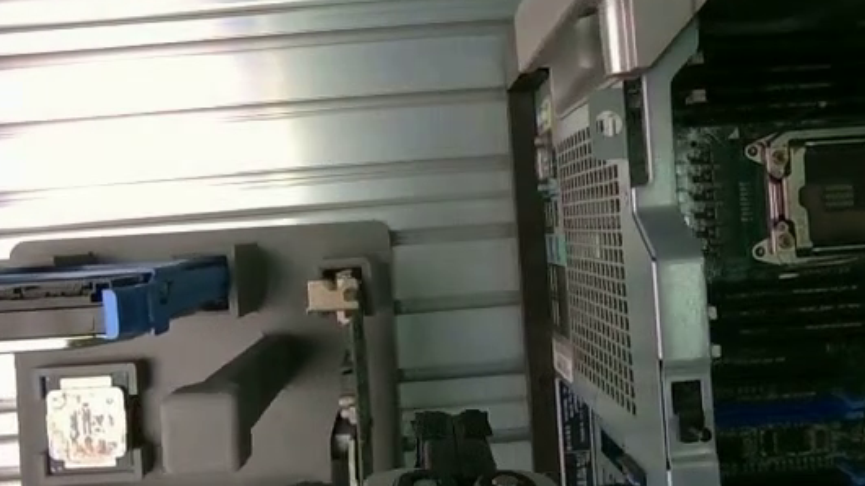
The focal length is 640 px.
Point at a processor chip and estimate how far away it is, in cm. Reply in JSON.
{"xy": [85, 411], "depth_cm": 34.6}
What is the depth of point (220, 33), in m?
0.370
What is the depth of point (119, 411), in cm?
34.6
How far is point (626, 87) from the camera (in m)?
0.220
